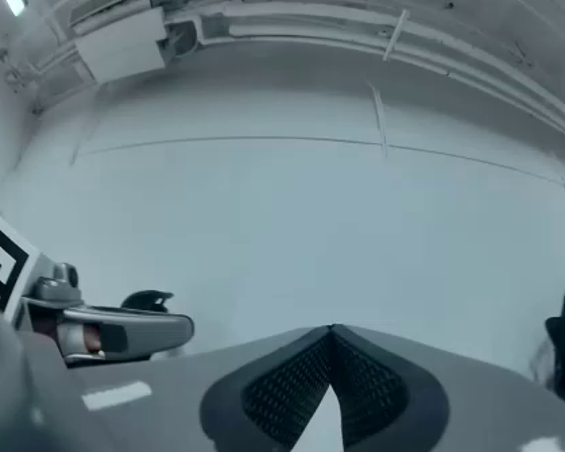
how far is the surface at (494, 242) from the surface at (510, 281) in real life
about 30.5 centimeters
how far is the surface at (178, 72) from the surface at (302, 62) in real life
about 120.9 centimeters
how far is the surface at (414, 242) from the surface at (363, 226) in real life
about 32.0 centimeters
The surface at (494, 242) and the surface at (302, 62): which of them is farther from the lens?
the surface at (302, 62)
